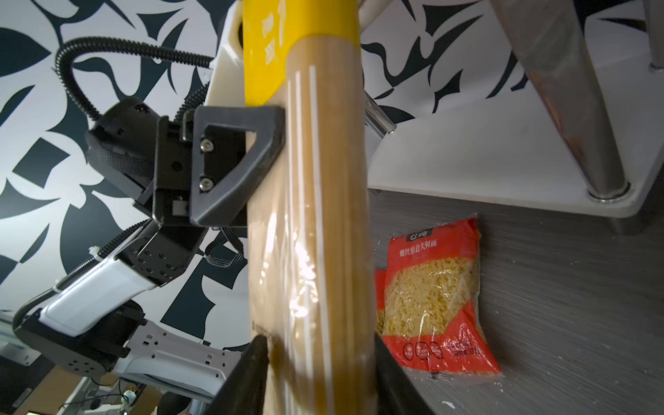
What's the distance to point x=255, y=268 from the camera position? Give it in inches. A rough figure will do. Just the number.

5

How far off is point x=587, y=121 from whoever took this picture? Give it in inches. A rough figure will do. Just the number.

8

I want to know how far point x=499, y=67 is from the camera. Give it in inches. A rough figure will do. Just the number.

19

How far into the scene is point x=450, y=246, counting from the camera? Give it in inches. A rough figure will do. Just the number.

14

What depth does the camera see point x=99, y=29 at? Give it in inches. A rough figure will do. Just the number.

22

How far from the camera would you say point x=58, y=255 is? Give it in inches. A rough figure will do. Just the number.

23

